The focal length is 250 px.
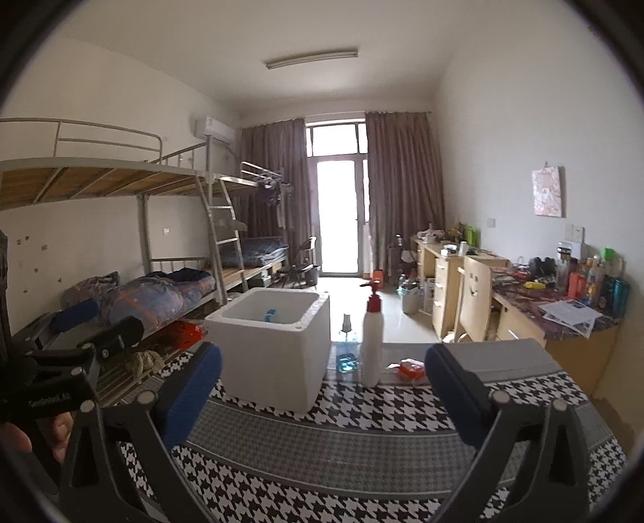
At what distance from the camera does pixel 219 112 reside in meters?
3.239

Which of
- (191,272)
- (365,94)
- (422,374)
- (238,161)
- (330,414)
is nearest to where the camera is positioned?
(330,414)

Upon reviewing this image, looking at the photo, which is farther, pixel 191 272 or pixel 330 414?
pixel 191 272

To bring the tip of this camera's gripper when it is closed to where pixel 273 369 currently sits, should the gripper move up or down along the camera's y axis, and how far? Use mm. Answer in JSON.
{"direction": "down", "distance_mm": 112}

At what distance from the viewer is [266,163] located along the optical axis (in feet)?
12.835

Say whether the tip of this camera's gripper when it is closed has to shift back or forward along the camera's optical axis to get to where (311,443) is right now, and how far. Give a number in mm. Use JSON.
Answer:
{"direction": "forward", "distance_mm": 177}

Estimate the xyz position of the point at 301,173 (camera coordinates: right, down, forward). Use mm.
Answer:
(-349, -1652, 3830)

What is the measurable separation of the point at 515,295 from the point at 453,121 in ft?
9.198

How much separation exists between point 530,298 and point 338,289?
2.895m

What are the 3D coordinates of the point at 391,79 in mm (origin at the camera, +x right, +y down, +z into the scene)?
(1041, -2935, 2759)

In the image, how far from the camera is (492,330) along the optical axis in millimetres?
955

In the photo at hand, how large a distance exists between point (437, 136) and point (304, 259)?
9.742 ft

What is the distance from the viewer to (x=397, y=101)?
3.257 m

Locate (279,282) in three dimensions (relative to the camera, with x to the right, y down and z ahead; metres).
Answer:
(-0.664, 0.124, 3.791)

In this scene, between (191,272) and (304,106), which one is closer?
(191,272)

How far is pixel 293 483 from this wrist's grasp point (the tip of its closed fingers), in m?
0.259

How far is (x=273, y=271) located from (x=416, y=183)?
2625mm

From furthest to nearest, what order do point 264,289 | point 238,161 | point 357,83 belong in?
point 238,161 > point 357,83 > point 264,289

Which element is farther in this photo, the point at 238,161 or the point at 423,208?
the point at 238,161

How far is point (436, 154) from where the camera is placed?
10.964ft

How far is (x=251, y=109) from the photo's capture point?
3.619 meters

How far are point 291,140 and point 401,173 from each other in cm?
191.9

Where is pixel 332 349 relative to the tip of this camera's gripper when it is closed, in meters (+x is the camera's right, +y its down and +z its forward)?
(0.023, 0.147, 0.454)

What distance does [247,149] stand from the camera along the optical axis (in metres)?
3.932

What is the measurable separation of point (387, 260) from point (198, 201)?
302.3 centimetres

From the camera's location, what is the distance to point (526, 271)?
3.573ft

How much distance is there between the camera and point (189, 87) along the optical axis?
8.040 feet
